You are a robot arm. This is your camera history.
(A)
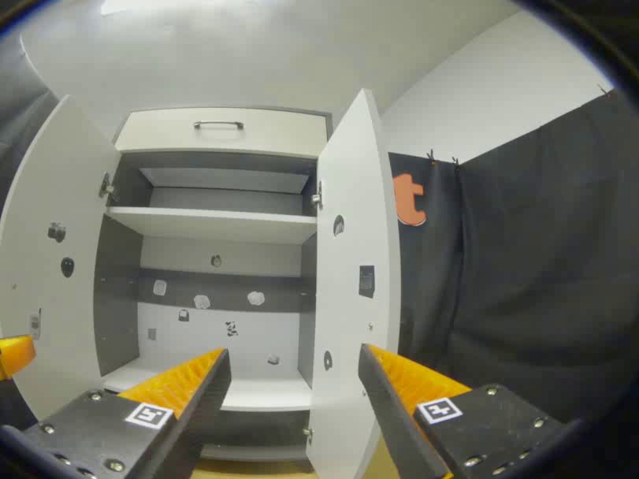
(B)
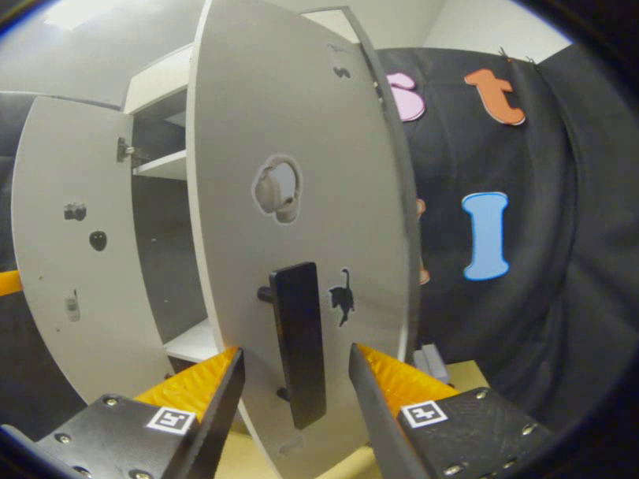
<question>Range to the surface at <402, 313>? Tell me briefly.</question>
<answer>Looks like 12.4 inches.</answer>
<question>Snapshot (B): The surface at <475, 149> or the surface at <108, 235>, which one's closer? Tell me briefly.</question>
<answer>The surface at <108, 235> is the nearer one.</answer>
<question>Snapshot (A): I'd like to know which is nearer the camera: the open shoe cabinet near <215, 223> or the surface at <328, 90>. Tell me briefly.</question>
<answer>The open shoe cabinet near <215, 223> is closer.</answer>
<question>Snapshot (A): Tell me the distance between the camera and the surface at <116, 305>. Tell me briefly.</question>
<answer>Around 18.1 inches.</answer>
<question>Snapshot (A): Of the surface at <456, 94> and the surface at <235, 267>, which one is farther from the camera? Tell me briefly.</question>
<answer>The surface at <456, 94> is further away.</answer>
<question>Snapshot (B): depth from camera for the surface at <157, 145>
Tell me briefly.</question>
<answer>Somewhere near 18.7 inches.</answer>
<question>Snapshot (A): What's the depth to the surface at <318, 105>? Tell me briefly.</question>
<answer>Its depth is about 82.3 inches.</answer>
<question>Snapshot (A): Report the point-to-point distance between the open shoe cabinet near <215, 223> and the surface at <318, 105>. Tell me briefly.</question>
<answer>Close to 83.0 inches.</answer>
